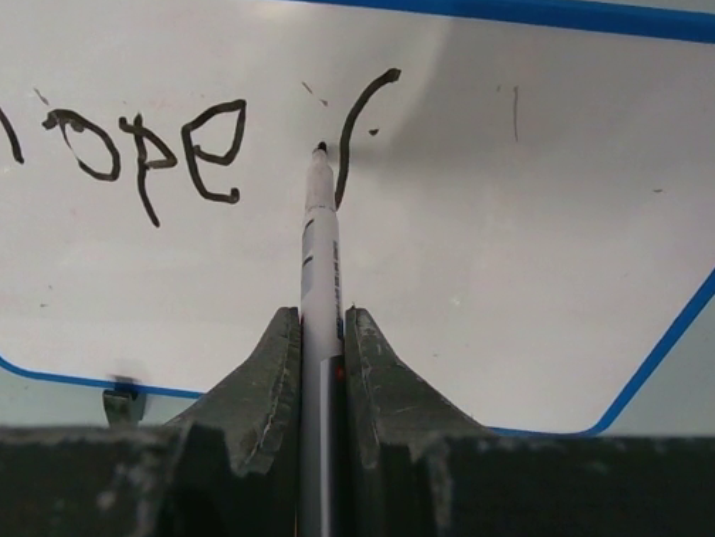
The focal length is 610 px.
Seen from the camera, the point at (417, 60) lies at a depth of 0.162 m.
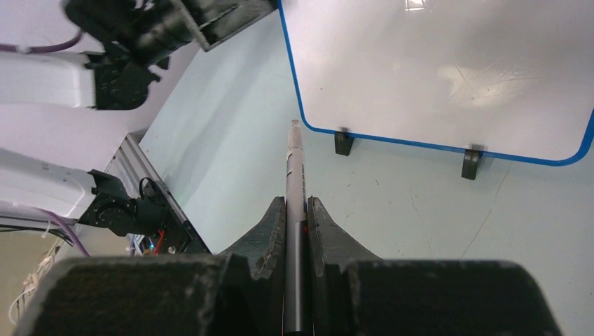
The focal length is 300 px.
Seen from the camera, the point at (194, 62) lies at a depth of 0.696 m.
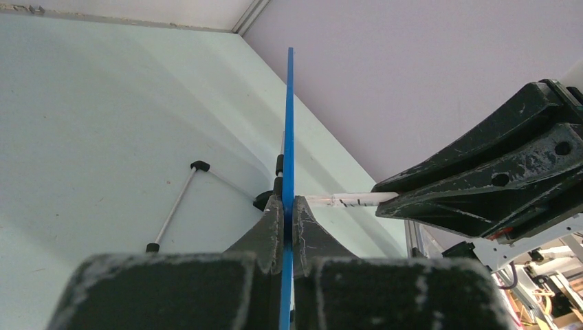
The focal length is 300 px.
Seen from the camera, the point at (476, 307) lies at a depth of 0.030 m.
